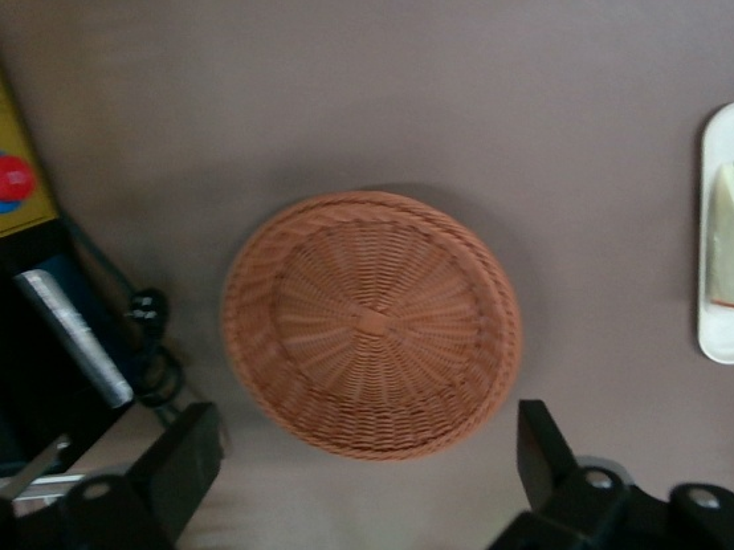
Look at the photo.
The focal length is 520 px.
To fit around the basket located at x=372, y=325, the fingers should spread 29.2cm.
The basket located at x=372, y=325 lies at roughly 53.8cm from the camera.
